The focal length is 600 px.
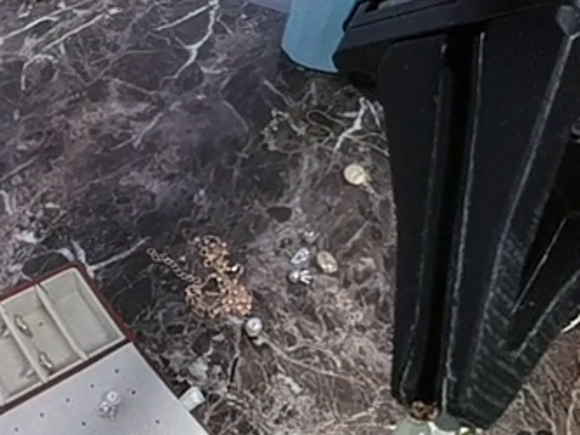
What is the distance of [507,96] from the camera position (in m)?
0.106

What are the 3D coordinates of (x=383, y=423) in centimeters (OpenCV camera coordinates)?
(4.9, 11.3, 31.2)

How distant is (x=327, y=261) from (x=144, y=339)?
4.97 inches

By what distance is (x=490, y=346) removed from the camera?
10.5 centimetres

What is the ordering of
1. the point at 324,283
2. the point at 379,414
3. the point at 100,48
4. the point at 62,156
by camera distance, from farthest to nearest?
the point at 100,48
the point at 62,156
the point at 324,283
the point at 379,414

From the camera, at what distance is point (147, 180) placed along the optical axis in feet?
1.341

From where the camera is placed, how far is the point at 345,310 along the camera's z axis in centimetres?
36.2

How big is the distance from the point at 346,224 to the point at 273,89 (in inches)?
6.37

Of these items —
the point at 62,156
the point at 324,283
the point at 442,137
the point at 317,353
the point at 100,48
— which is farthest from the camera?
the point at 100,48

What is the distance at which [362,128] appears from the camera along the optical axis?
19.66 inches

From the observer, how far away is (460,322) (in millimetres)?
105

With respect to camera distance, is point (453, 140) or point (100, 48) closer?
point (453, 140)

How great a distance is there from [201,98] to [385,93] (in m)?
0.372

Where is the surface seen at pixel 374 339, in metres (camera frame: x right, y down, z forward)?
(0.049, 0.073, 0.350)

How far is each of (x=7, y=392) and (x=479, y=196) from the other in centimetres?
24.7

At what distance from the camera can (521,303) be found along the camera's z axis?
0.120 meters

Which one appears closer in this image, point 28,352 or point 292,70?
point 28,352

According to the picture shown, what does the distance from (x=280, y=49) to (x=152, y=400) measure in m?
0.388

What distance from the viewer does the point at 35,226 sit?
1.182 ft

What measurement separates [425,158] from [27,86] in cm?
42.5

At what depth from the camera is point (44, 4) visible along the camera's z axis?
54.8cm

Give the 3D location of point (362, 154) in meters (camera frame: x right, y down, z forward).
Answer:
(0.058, -0.050, 0.472)

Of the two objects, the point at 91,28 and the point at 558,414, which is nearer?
the point at 558,414
